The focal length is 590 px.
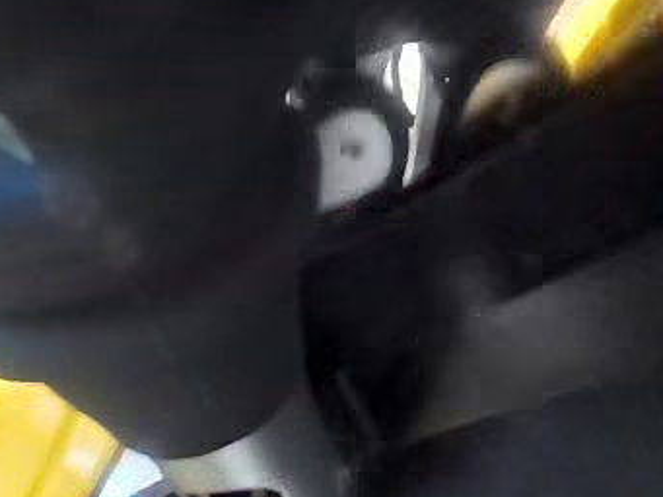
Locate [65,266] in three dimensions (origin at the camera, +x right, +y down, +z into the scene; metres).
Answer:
(-0.029, 0.002, 0.062)

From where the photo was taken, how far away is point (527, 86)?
9.7 centimetres

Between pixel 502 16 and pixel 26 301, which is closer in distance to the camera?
pixel 26 301

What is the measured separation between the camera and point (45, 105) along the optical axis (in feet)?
0.21

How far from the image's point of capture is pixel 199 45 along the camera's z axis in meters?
0.06

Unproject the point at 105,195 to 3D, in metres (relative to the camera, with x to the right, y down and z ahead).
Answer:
(-0.025, -0.006, 0.066)

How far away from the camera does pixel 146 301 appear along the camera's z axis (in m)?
0.07

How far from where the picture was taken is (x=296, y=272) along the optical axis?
0.08m

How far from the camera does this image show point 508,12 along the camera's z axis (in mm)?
95

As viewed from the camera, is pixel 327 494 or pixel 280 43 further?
pixel 327 494

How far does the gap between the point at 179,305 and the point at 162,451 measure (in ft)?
0.10

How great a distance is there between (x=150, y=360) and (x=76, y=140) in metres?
0.03

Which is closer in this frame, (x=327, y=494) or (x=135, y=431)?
(x=135, y=431)

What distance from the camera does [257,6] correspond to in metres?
0.07

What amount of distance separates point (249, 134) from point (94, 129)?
1.7 cm

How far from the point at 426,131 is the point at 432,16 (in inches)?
0.79

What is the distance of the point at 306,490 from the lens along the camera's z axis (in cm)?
10.3

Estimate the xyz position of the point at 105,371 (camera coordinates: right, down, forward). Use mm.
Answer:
(-29, 16, 72)

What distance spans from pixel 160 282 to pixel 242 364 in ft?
0.06

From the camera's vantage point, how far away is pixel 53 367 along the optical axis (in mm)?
71

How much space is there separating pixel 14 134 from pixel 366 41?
0.160 feet
